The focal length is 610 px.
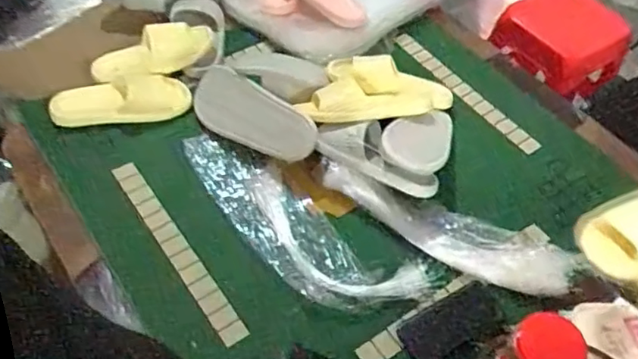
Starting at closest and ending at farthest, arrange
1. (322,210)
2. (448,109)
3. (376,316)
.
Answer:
(376,316)
(322,210)
(448,109)

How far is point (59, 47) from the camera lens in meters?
1.112

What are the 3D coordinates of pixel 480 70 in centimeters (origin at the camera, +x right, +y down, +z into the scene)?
(32.9, -22.4, 124.0)

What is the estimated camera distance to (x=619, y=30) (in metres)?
1.602

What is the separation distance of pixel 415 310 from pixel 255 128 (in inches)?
16.37

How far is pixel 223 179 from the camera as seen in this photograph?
1.022m

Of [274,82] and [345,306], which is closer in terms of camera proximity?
[345,306]

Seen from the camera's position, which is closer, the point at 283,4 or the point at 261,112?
the point at 261,112

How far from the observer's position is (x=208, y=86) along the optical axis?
1.093 m

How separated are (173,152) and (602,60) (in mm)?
1187

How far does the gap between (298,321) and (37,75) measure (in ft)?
2.202

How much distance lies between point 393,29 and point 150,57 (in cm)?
48.5

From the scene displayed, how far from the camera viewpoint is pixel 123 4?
1221 millimetres

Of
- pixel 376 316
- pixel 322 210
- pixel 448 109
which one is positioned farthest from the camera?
pixel 448 109

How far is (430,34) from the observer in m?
1.236

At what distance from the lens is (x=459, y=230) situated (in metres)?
0.962

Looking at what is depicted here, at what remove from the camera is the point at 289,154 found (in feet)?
3.422

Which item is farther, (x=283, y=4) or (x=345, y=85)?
(x=283, y=4)

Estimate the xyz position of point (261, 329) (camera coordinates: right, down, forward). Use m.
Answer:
(-0.084, 0.221, 0.896)

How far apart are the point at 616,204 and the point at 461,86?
45.1 centimetres

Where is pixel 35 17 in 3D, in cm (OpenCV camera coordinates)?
(-56.7, -32.5, 121.2)

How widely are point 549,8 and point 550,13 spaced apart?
13mm

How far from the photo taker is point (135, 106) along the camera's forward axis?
1.073m
